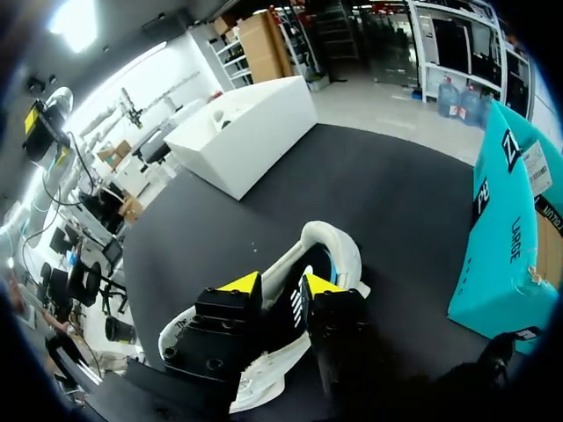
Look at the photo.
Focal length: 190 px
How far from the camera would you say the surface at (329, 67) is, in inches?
~110.0 in

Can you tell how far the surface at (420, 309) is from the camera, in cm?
~15.3 cm

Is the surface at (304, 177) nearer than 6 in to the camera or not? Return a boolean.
false

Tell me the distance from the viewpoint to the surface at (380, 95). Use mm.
~2010 mm

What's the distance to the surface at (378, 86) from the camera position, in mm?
~2200 mm

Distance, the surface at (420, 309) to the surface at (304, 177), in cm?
~29.8 cm

